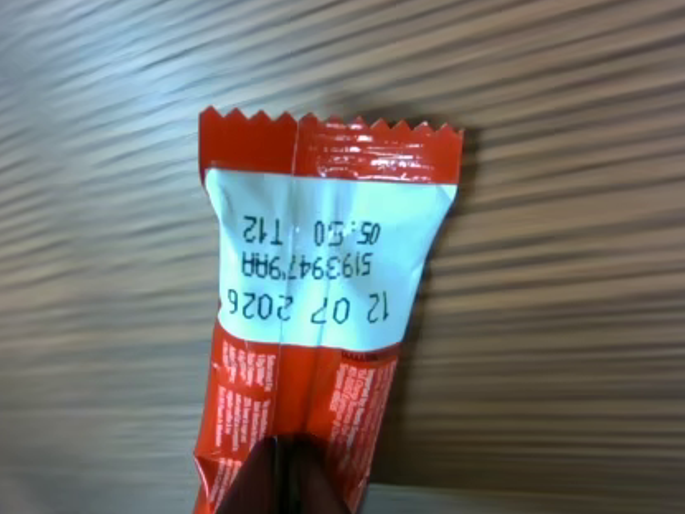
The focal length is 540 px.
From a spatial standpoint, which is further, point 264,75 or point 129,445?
point 129,445

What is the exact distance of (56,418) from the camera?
0.118 m

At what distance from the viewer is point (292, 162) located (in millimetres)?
75

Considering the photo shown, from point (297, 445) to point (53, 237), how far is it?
0.065 meters

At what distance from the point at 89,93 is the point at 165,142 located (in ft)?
0.058

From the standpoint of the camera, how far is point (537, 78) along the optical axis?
0.072 m

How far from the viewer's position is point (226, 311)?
8.2 centimetres

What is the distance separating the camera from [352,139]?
0.243 feet

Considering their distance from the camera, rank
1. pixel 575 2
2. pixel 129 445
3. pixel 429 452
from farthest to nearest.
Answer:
pixel 129 445 > pixel 429 452 > pixel 575 2

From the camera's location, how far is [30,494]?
0.129m

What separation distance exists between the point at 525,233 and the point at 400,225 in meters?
0.017

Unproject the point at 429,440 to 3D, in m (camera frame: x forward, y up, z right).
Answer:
(0.091, -0.031, 0.014)

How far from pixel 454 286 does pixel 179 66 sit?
5.6 cm

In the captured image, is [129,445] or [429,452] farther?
[129,445]

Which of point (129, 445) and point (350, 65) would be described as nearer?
point (350, 65)

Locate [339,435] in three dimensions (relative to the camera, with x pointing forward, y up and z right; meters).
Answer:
(0.086, -0.029, -0.001)

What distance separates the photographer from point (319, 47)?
0.259 feet

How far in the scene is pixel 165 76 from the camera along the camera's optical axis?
0.087 meters

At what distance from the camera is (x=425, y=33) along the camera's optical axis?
75mm

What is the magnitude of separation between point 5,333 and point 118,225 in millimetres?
45

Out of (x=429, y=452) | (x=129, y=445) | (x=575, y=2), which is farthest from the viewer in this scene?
(x=129, y=445)

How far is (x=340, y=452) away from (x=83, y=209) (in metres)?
0.066

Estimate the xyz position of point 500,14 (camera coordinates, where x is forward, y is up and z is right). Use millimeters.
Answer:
(72, 31, 20)
